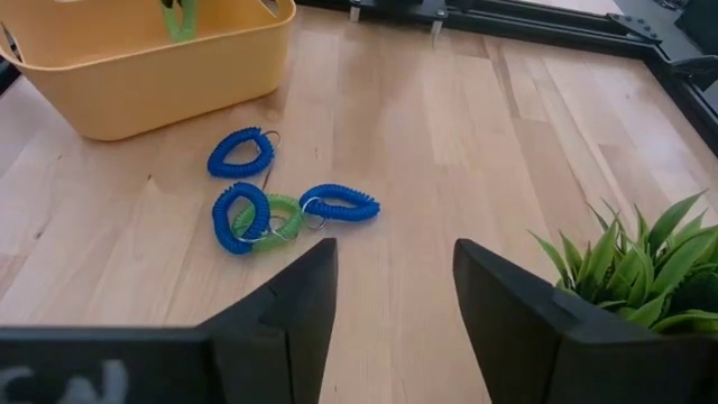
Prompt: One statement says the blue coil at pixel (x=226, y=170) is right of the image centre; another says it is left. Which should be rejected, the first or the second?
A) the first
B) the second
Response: A)

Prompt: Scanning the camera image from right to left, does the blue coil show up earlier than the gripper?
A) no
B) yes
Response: A)

